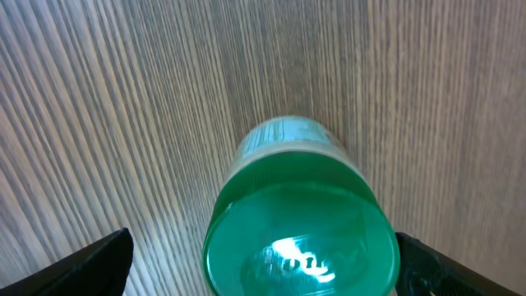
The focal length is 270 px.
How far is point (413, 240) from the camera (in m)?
0.084
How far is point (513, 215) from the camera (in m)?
0.175
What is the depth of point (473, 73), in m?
0.146
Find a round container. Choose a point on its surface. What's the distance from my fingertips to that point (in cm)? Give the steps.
Where the fingertips would meet: pixel (260, 245), depth ≈ 9.5 cm
Round container: pixel (300, 241), depth ≈ 8.2 cm
Forward = object depth - fingertip depth = 8.2 - 9.5 = -1.3 cm
Right of the fingertips ≈ 1.2 cm
Down from the fingertips ≈ -0.6 cm
Total distance = √(forward² + right² + down²) = √((-1.3)² + 1.2² + (-0.6)²) = 1.9 cm
